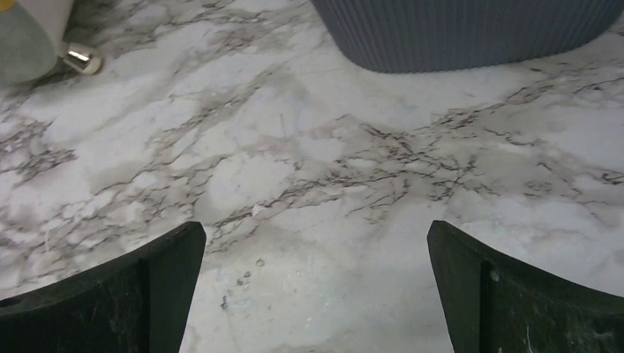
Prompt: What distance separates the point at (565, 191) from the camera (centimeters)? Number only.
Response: 21

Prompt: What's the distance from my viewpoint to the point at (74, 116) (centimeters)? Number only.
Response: 36

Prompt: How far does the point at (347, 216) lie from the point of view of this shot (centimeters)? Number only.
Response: 25

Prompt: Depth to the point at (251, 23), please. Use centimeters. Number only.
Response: 33

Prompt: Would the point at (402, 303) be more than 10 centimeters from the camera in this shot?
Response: yes

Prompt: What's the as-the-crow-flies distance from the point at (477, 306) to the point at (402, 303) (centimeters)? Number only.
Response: 13

